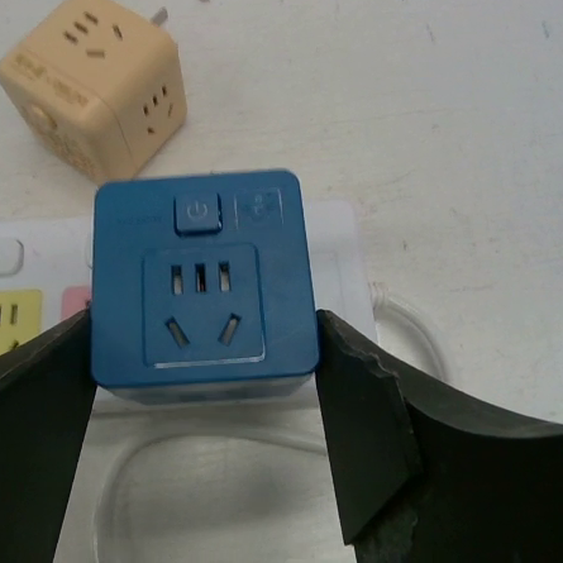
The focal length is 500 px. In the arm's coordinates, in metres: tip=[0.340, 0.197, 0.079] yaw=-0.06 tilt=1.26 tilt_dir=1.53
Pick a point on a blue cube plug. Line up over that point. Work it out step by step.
Blue cube plug: pixel (205, 313)
Spot straight below the gripper: (208, 321)
Error right in the image ≈ 0.001 m
Error up in the image ≈ -0.004 m
Image right, in the arm's axes = (cos(yaw), sin(yaw)) = (cos(-0.06), sin(-0.06)) = (0.998, -0.060)
Image up, in the arm's axes = (-sin(yaw), cos(yaw)) = (0.060, 0.998)
Move = error right * image right + error up * image up = 0.001 * (0.998, -0.060) + (-0.004) * (0.060, 0.998) = (0.001, -0.004) m
New position = tip + move = (0.340, 0.197) + (0.001, -0.004) = (0.341, 0.193) m
Distance to move = sqrt(0.001^2 + (-0.004)^2) = 0.004 m
Lined up already (within 0.02 m)? 0.004 < 0.02, so yes
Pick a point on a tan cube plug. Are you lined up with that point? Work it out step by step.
Tan cube plug: pixel (92, 81)
Spot straight below the gripper: (208, 321)
Error right in the image ≈ -0.049 m
Error up in the image ≈ 0.099 m
Image right, in the arm's axes = (cos(yaw), sin(yaw)) = (cos(-0.06), sin(-0.06)) = (0.998, -0.060)
Image up, in the arm's axes = (-sin(yaw), cos(yaw)) = (0.060, 0.998)
Move = error right * image right + error up * image up = -0.049 * (0.998, -0.060) + 0.099 * (0.060, 0.998) = (-0.043, 0.102) m
New position = tip + move = (0.340, 0.197) + (-0.043, 0.102) = (0.297, 0.299) m
Distance to move = sqrt((-0.043)^2 + 0.102^2) = 0.111 m
Lined up (within 0.02 m)? 0.111 >= 0.02, so no
